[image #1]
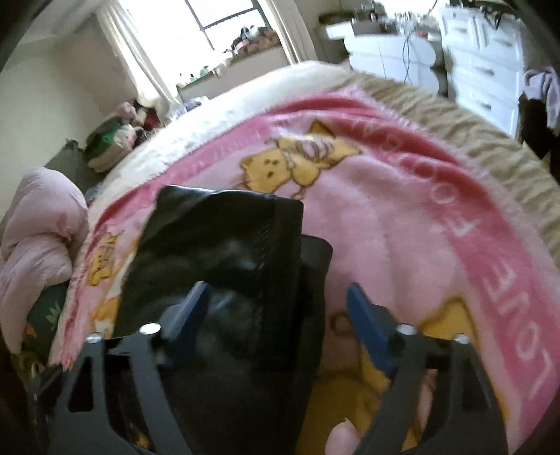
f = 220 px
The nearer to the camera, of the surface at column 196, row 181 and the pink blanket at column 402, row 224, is the pink blanket at column 402, row 224.
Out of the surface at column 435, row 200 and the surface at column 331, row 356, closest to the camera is the surface at column 331, row 356.
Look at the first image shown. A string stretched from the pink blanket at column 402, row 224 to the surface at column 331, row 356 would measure 150 mm.
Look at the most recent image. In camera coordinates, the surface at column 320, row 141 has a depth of 358 mm.
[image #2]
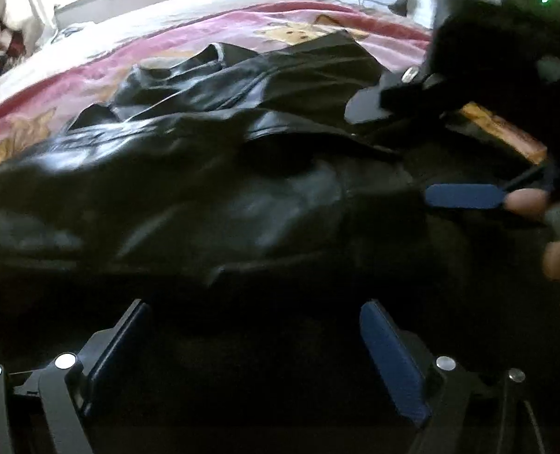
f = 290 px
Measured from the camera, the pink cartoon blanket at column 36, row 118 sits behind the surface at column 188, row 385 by 222 mm.
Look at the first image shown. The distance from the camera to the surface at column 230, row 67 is 1964 mm.
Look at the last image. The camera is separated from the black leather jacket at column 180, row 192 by 152 mm.
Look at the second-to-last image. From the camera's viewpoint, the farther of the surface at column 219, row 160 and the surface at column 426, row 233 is the surface at column 219, row 160.
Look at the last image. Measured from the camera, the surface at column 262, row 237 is 136 mm away.
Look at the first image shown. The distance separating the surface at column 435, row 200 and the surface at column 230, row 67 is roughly 2708 mm.
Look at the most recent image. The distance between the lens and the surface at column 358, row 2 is 1285 mm.
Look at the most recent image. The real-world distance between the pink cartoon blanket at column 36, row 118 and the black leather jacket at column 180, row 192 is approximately 444 mm.
